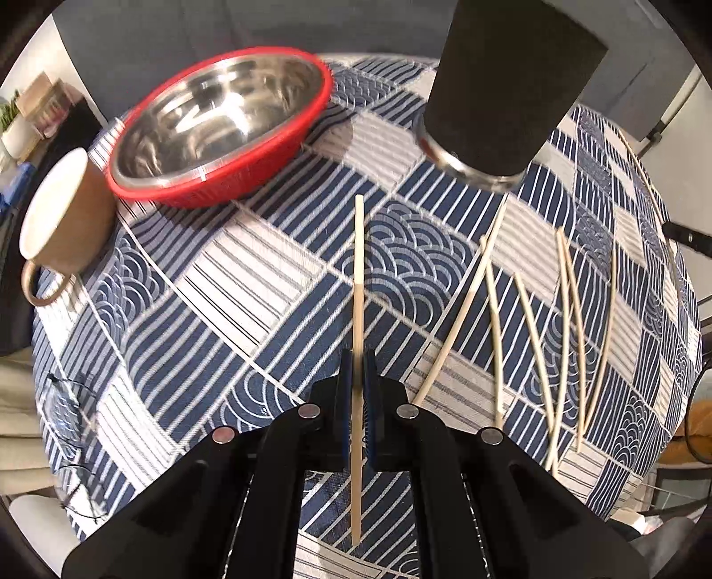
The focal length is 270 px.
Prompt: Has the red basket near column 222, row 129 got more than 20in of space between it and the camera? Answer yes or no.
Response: No.

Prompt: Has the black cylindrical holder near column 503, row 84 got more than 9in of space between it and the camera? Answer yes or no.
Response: No.

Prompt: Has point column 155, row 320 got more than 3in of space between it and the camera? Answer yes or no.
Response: Yes.

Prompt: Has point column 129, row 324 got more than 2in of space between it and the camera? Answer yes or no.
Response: Yes.

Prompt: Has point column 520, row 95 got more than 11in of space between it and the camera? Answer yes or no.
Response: No.

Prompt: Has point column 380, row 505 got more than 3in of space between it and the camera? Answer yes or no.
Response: Yes.

